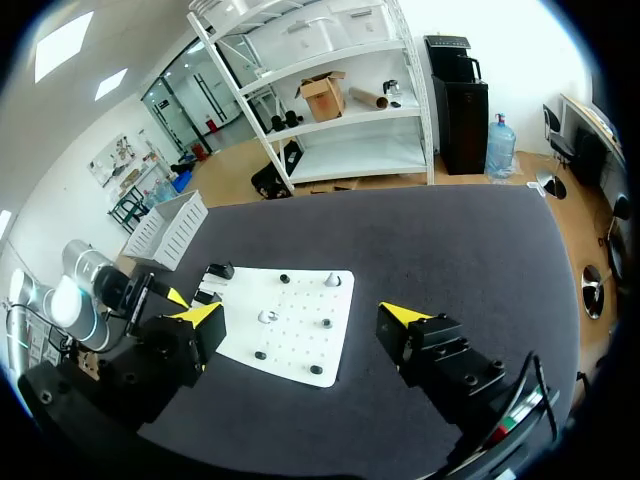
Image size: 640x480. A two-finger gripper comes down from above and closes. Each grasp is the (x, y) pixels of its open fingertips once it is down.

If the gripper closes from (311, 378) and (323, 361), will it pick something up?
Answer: Yes

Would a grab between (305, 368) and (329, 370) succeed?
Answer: Yes

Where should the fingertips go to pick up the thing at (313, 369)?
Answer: [[306, 372], [329, 366]]

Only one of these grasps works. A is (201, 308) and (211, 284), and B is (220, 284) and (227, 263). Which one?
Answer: B

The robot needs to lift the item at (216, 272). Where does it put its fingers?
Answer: [[209, 275], [240, 268]]

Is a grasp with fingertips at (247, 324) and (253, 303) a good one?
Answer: No

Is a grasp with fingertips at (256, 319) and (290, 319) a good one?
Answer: Yes

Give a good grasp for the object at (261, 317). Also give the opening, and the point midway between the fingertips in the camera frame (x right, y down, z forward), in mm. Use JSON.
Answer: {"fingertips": [[270, 331], [275, 308]], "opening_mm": 34, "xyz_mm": [-48, 119, 271]}

